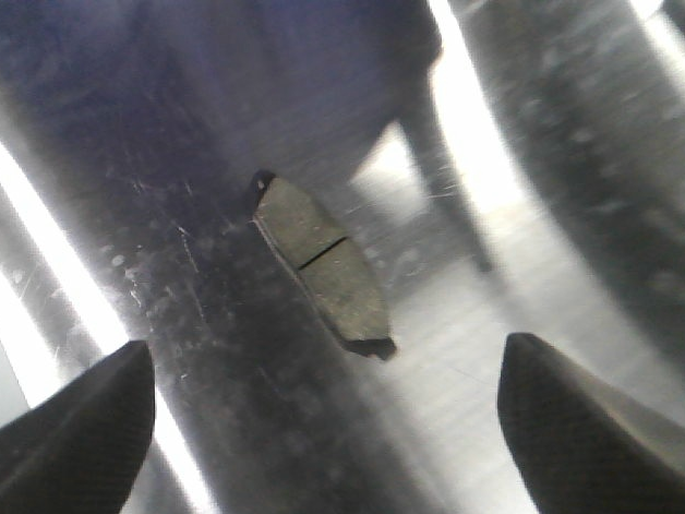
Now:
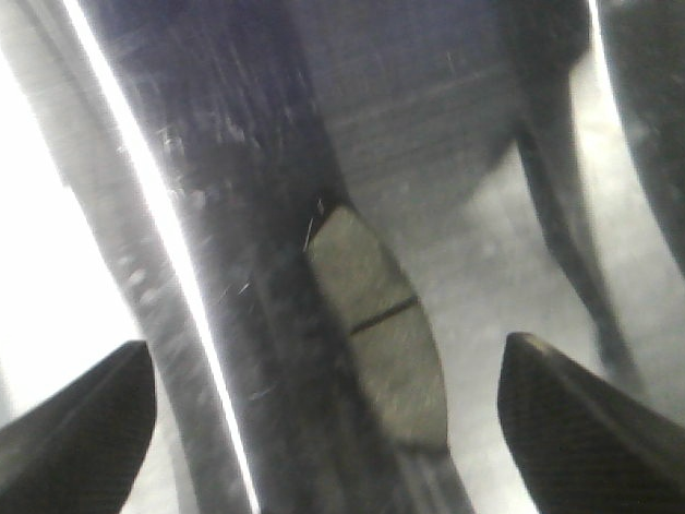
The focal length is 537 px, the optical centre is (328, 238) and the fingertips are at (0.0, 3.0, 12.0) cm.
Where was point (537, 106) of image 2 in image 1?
[408, 95]
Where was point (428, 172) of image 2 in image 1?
[338, 150]
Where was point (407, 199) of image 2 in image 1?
[326, 169]
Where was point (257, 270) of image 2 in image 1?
[218, 239]
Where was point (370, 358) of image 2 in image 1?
[319, 284]
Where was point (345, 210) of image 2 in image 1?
[280, 179]
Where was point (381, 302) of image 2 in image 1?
[321, 242]
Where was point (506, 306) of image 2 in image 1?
[415, 236]
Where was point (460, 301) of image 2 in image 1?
[381, 236]
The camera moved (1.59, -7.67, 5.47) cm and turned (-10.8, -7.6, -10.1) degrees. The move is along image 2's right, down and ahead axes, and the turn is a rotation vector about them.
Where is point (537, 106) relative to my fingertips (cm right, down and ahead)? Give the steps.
In image 1: (408, 95)
Lens distortion: small
With the camera's turn undone = (408, 95) rotated by (10.8, 7.6, 10.1) degrees = (527, -2)
Disparity in y = -2 - 106 = -108 px
Pixels from centre = -2 - 238 = -240 px
Depth = (focal length * move down - pixels from centre * move ahead) / disparity = (537 * (-7.67) - (-240) * 5.47) / (-108) = (-4118.79 - (-1312.8)) / (-108) = -2805.99 / (-108) = 26.0 cm
Right of the camera = (x - centre x) * depth / focal length = (537 - 328) * 26.0 / 537 = 10.1 cm
Down from the camera = (y - centre y) * depth / focal length = (106 - 238) * 26.0 / 537 = -6.4 cm
Offset = (right, down, depth) - fingertips = (10.1, -6.4, 26.0) - (0.0, 3.0, 12.0) = (10.1, -9.4, 14.0) cm
Between the fingers? no
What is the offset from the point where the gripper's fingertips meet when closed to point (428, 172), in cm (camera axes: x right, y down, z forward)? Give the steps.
In image 1: (338, 150)
Lens distortion: small
With the camera's turn undone = (338, 150) rotated by (10.8, 7.6, 10.1) degrees = (438, 50)
Disparity in y = 50 - 172 = -122 px
Pixels from centre = 50 - 238 = -188 px
Depth = (focal length * move down - pixels from centre * move ahead) / disparity = (537 * (-7.67) - (-188) * 5.47) / (-122) = (-4118.79 - (-1028.36)) / (-122) = -3090.43 / (-122) = 25.3 cm
Right of the camera = (x - centre x) * depth / focal length = (428 - 328) * 25.3 / 537 = 4.7 cm
Down from the camera = (y - centre y) * depth / focal length = (172 - 238) * 25.3 / 537 = -3.1 cm
Offset = (right, down, depth) - fingertips = (4.7, -3.1, 25.3) - (0.0, 3.0, 12.0) = (4.7, -6.1, 13.3) cm
Between the fingers? no
